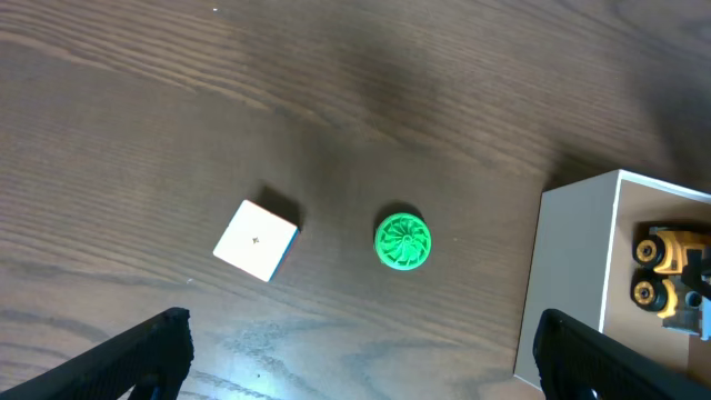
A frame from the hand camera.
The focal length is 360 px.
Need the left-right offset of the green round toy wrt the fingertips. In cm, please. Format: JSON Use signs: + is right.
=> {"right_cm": 4.2}
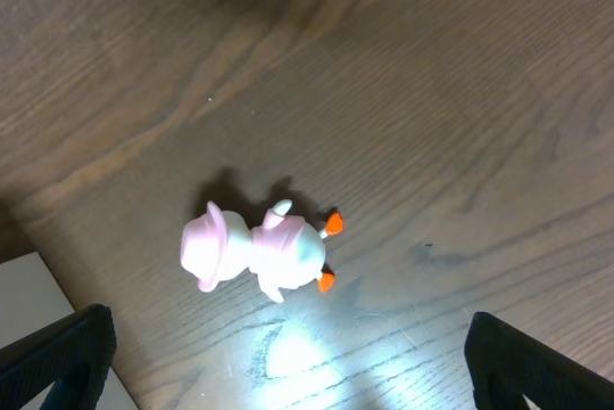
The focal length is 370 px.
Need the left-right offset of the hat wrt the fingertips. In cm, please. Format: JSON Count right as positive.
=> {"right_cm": -5.6}
